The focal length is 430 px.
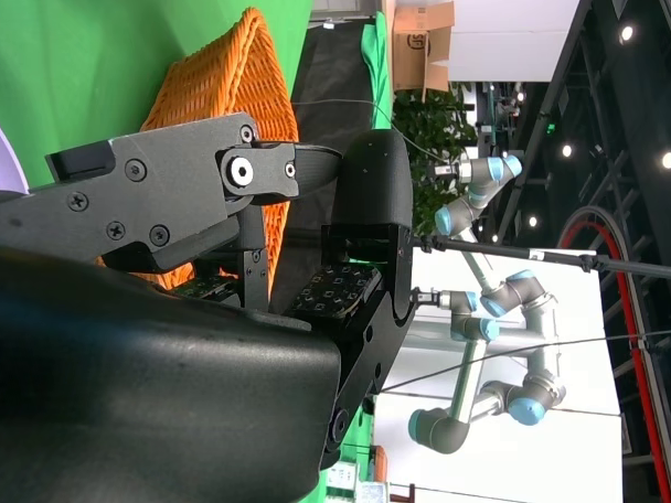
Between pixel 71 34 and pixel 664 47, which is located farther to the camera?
pixel 664 47

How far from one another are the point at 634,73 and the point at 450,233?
3816 mm

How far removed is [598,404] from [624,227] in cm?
373.1

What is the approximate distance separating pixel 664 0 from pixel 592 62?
1.859 m

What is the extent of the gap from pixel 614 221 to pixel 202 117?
5657 millimetres

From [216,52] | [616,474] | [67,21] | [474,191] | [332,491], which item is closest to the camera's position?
[67,21]

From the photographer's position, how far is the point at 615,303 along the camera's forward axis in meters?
5.032

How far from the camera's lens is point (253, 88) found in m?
0.427

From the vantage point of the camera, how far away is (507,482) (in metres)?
1.864

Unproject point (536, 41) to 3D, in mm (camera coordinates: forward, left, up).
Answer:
(2564, -1237, 1294)

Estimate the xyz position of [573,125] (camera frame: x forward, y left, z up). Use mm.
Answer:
(5527, -3144, 1674)

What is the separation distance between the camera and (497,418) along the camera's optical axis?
1.940 metres

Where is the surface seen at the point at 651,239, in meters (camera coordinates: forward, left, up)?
(4.411, -3.349, 0.123)

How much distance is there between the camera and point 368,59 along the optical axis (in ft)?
4.117

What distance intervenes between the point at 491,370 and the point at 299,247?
1195mm

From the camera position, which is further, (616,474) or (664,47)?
(664,47)

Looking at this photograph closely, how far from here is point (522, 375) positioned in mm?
1774

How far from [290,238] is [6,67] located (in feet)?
2.592

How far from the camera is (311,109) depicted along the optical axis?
1.203 m

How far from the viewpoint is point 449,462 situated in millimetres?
1932

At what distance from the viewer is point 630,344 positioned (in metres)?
4.326

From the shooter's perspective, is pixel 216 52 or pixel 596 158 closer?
pixel 216 52

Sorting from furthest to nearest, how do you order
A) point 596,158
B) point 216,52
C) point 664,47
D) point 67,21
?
point 596,158 > point 664,47 > point 216,52 > point 67,21
